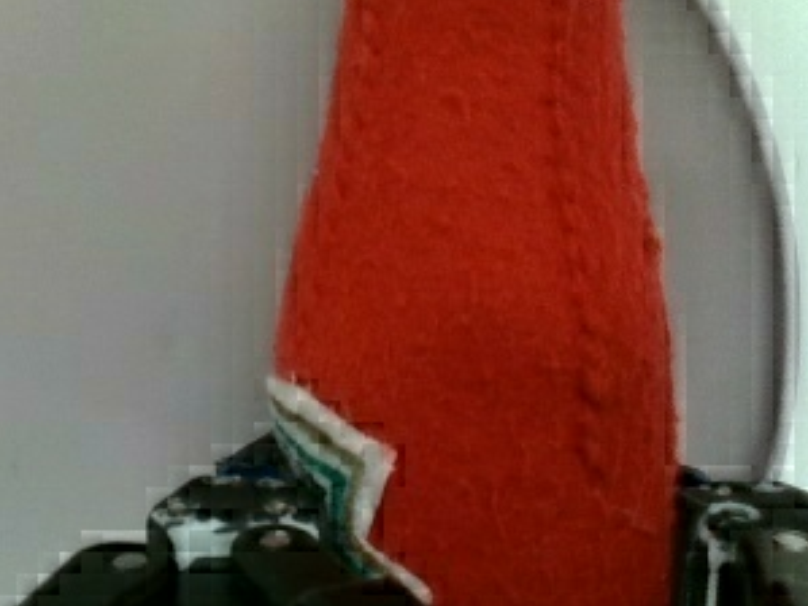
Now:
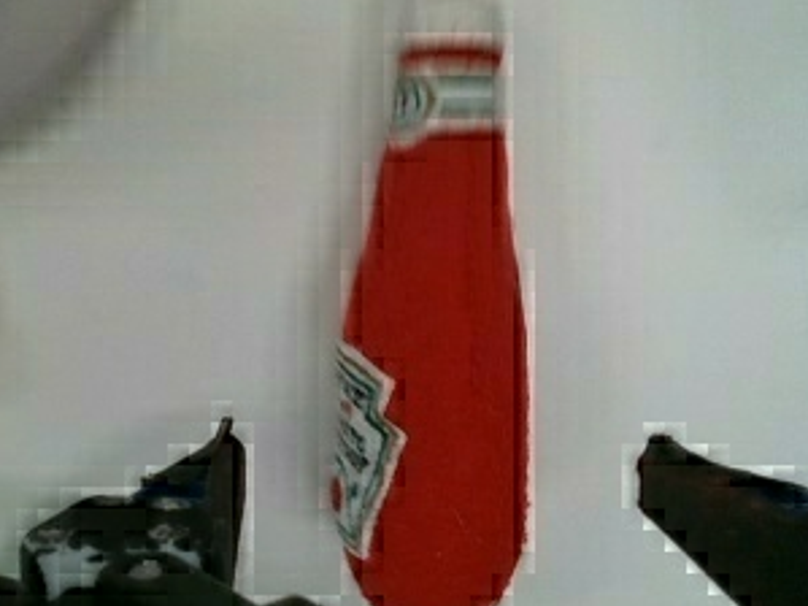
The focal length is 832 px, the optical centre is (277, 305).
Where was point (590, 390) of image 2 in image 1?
out of view
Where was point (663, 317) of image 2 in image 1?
out of view
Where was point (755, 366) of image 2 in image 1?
out of view
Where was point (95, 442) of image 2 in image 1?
out of view
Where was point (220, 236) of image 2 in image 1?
out of view
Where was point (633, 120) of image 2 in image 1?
out of view
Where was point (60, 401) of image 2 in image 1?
out of view
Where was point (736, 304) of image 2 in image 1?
out of view
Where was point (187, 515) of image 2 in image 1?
on the gripper
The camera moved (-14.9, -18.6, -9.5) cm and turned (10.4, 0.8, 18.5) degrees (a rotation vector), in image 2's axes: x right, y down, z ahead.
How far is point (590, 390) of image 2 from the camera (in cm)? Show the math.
Same point in image 1: out of view, so can't triangulate
Estimated depth ≈ 27.2 cm
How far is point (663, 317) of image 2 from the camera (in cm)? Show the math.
Same point in image 1: out of view, so can't triangulate
Estimated depth ≈ 27.2 cm
